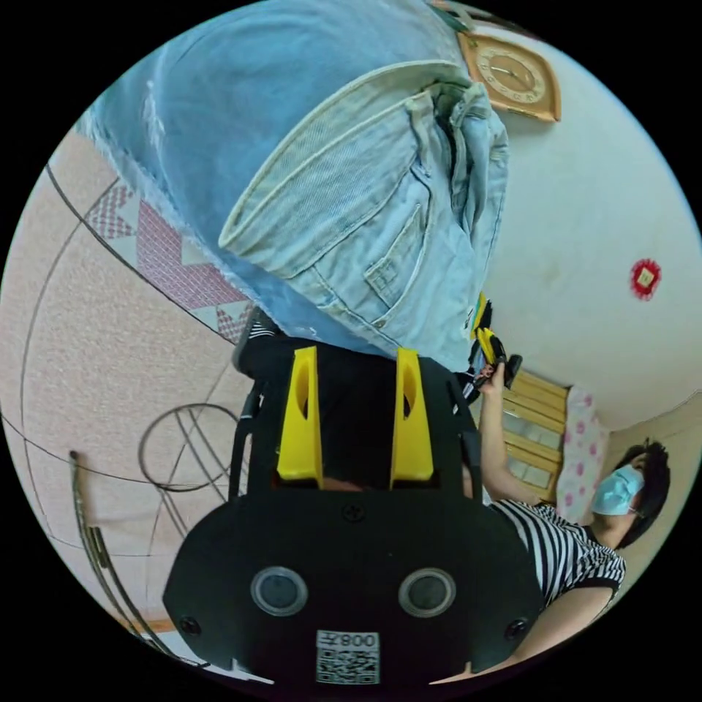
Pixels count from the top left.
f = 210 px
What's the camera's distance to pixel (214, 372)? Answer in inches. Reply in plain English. I'd say 30.6 inches.
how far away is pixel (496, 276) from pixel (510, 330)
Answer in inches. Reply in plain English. approx 24.8 inches
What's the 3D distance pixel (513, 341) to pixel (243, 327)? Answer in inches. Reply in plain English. My estimate is 87.8 inches.
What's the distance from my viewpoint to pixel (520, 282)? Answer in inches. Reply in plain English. Looks like 44.7 inches.
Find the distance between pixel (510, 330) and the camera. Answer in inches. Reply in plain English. It's about 61.8 inches away.
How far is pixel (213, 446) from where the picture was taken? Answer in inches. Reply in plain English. It's about 35.5 inches away.
